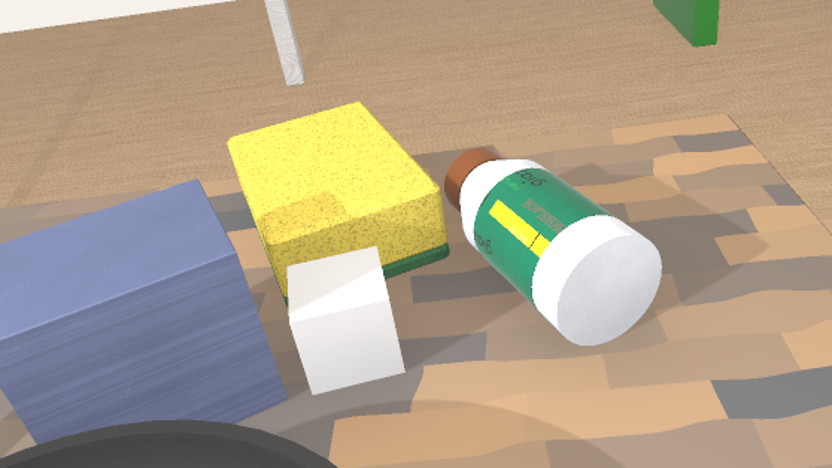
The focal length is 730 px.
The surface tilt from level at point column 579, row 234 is 15°.
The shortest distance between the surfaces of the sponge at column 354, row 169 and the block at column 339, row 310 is 1.6 cm.
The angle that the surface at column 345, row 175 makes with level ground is 0°.
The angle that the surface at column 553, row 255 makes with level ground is 44°.
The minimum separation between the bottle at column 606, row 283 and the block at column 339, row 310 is 3.8 cm.
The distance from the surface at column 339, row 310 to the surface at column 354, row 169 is 9.2 cm.
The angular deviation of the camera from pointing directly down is 57°.
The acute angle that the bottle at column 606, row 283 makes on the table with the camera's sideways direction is 66°.
